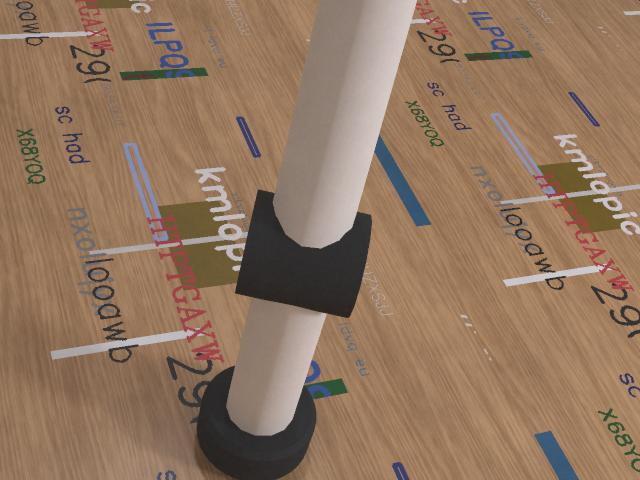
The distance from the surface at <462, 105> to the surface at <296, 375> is 49.3 cm.
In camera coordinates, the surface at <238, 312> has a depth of 76.0 cm.
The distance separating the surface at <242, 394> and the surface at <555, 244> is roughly 38.8 cm.
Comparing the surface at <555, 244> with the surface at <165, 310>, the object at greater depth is the surface at <555, 244>.
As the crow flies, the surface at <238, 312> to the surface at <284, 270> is 24.3 cm.
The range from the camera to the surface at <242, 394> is 62.4 cm.
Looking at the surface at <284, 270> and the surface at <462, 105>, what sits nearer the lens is the surface at <284, 270>.
